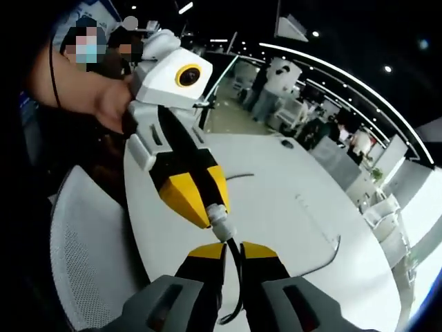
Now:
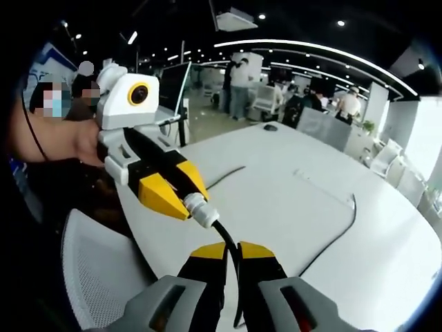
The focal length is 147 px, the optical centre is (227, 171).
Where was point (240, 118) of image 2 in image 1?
[260, 121]
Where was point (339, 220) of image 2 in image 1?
[320, 255]
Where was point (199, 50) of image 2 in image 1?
[243, 43]
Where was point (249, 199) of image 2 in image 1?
[248, 208]
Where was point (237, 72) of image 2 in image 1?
[275, 79]
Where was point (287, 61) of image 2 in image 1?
[323, 83]
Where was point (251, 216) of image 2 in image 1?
[245, 225]
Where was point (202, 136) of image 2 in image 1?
[220, 126]
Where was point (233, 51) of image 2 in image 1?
[275, 55]
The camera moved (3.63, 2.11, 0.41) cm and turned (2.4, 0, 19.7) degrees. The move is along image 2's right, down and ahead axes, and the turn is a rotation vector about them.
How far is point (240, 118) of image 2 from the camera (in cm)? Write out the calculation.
In image 1: (260, 121)
Lens distortion: small
With the camera's turn undone = (260, 121) rotated by (-2.4, 0, -19.7) degrees = (242, 120)
Disparity in x = 242 − 240 = 2 px, too small to triangulate
Estimated depth ≈ 340.4 cm
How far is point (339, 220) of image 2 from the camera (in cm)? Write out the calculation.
In image 1: (320, 255)
Lens distortion: too large to triangulate
Estimated depth ≈ 36.1 cm
